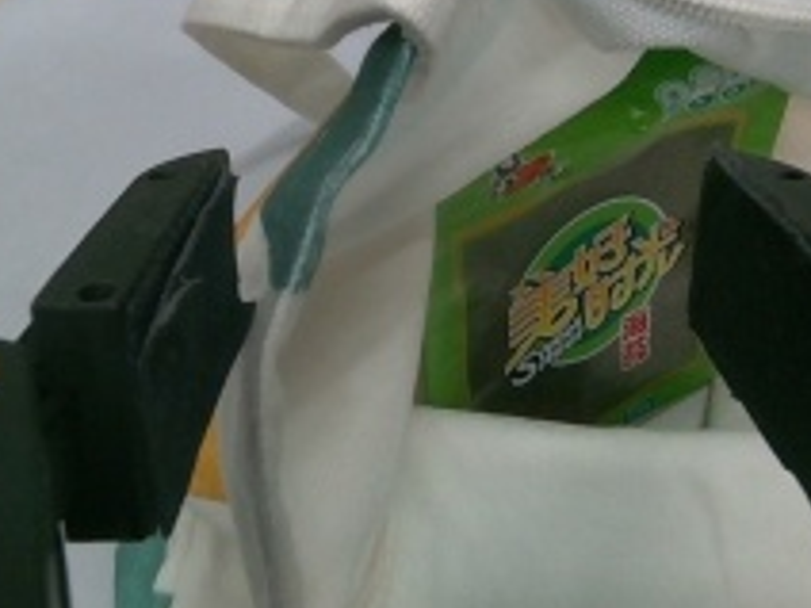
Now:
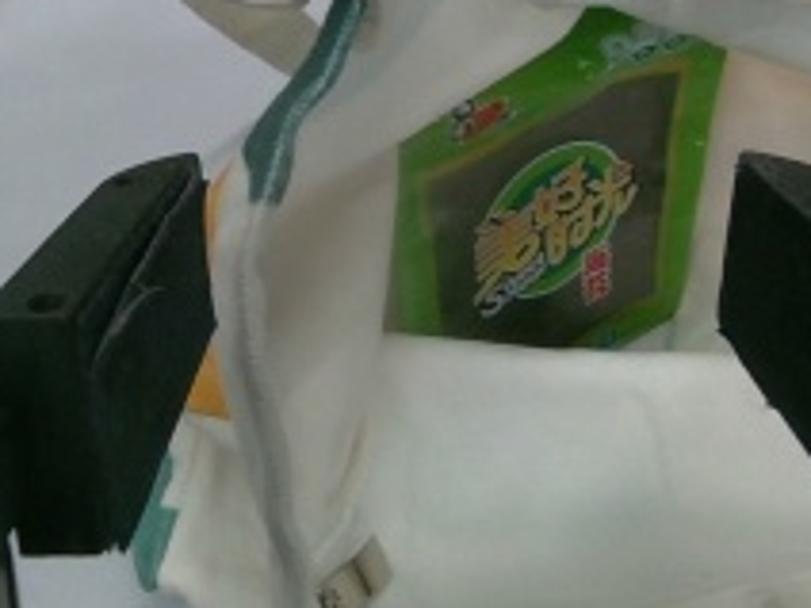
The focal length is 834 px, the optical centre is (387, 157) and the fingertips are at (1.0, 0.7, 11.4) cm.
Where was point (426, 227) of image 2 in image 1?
[459, 291]
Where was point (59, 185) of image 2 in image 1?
[44, 219]
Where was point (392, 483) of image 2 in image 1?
[415, 578]
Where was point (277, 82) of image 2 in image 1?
[291, 122]
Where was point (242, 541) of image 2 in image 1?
out of view
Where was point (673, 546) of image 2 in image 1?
out of view
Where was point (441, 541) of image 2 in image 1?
out of view
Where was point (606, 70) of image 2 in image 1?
[661, 121]
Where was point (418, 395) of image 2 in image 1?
[445, 477]
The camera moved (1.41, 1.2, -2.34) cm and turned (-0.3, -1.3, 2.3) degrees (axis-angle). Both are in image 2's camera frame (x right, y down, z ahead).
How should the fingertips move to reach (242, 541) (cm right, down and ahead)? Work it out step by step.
In image 1: out of view, so can't triangulate
Estimated depth ≈ 23.1 cm
Right of the camera = (x − centre x) × depth / focal length = (242 − 387) × 23.1 / 834 = -4.0 cm
Down from the camera = (y − centre y) × depth / focal length = (541 − 157) × 23.1 / 834 = 10.6 cm
From the fingertips = (right, down, depth) − fingertips = (-4.0, 10.6, 23.1) − (1.0, 0.7, 11.4) = (-5.0, 9.9, 11.7) cm
Would closing now pinch that exact spot? no
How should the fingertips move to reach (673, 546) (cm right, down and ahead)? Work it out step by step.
In image 1: out of view, so can't triangulate
Estimated depth ≈ 21.5 cm
Right of the camera = (x − centre x) × depth / focal length = (673 − 387) × 21.5 / 834 = 7.4 cm
Down from the camera = (y − centre y) × depth / focal length = (546 − 157) × 21.5 / 834 = 10.0 cm
From the fingertips = (right, down, depth) − fingertips = (7.4, 10.0, 21.5) − (1.0, 0.7, 11.4) = (6.4, 9.3, 10.1) cm
Would closing now pinch that exact spot? no
